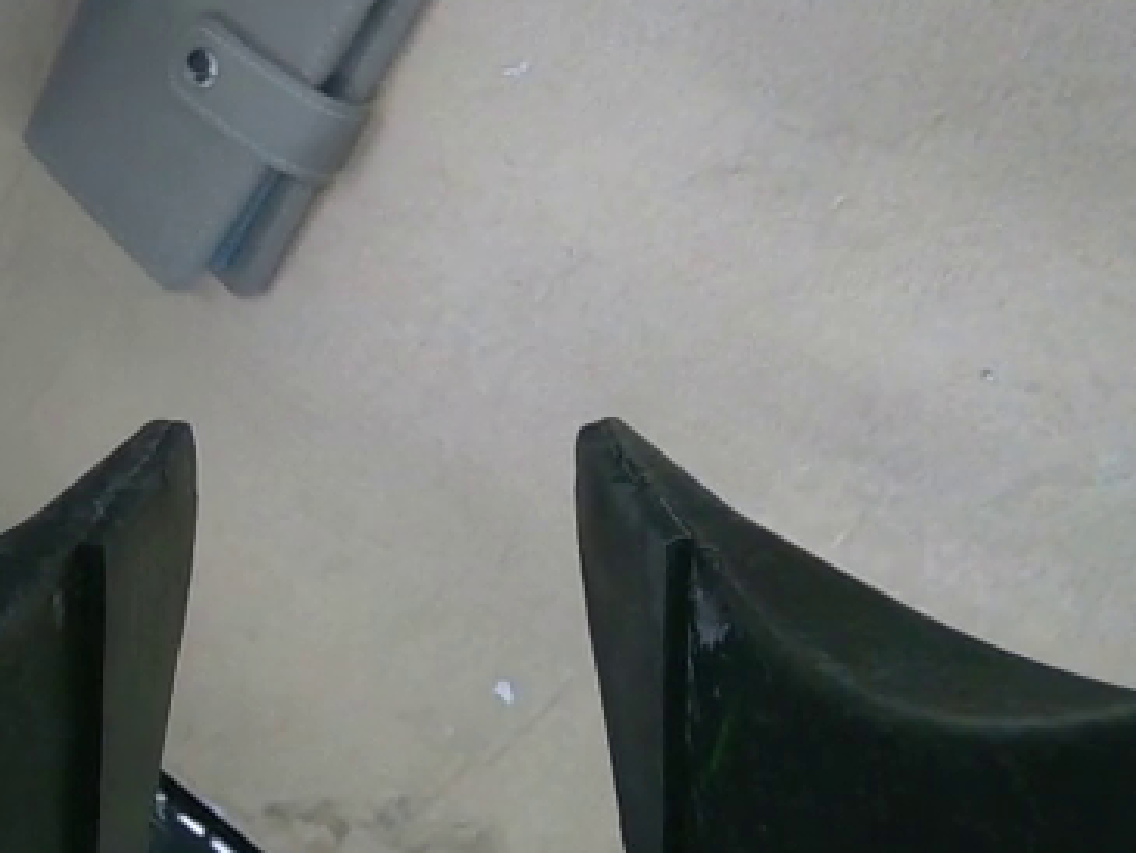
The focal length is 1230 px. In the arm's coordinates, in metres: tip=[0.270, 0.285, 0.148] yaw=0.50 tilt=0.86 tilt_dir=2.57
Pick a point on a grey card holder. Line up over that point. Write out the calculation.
Grey card holder: pixel (244, 17)
Spot straight below the gripper: (690, 296)
Gap right in the picture: about -0.103 m
Gap up in the picture: about 0.061 m
Picture right, in the arm's axes = (cos(yaw), sin(yaw)) = (cos(0.50), sin(0.50)) = (0.878, 0.479)
Picture up, in the arm's axes = (-sin(yaw), cos(yaw)) = (-0.479, 0.878)
Move = gap right * picture right + gap up * picture up = -0.103 * (0.878, 0.479) + 0.061 * (-0.479, 0.878) = (-0.120, 0.004) m
New position = tip + move = (0.270, 0.285) + (-0.120, 0.004) = (0.150, 0.289) m
Length of the move = sqrt((-0.120)^2 + 0.004^2) = 0.120 m
Already lined up (within 0.02 m)? 0.120 >= 0.02, so no
